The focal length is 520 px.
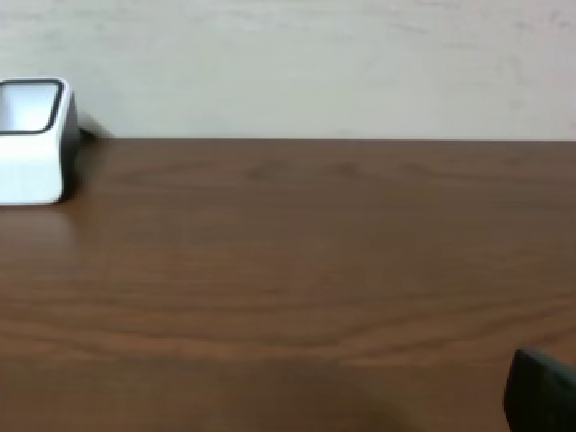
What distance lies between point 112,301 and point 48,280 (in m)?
0.058

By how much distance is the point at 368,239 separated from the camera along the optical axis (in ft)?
1.449

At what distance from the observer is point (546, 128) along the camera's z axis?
63.5 cm

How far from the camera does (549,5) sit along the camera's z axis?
565 mm

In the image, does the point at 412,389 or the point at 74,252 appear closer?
the point at 412,389

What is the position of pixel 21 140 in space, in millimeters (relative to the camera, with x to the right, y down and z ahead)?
(-234, -67, 434)

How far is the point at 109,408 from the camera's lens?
0.913ft

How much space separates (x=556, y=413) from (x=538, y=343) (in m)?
0.288

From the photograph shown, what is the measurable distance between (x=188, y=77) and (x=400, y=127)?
0.825ft

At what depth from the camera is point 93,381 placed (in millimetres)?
294

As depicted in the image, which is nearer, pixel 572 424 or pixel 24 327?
pixel 572 424

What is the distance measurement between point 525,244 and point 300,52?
0.296 m

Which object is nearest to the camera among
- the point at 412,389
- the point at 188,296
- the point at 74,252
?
the point at 412,389

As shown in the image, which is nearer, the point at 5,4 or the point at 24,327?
the point at 24,327

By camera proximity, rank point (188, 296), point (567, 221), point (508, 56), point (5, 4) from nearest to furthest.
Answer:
point (188, 296) → point (567, 221) → point (5, 4) → point (508, 56)

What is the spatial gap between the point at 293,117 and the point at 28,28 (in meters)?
0.308

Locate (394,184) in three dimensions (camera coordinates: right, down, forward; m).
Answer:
(0.104, -0.031, 0.529)

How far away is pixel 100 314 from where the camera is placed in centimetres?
34.2

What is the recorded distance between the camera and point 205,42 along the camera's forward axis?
554 millimetres

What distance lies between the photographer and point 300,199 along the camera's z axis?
49.4 cm

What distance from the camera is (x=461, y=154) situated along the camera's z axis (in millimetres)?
598

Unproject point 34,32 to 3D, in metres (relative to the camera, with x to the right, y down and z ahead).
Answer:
(-0.274, -0.199, 0.534)

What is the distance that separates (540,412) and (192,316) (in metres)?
0.279
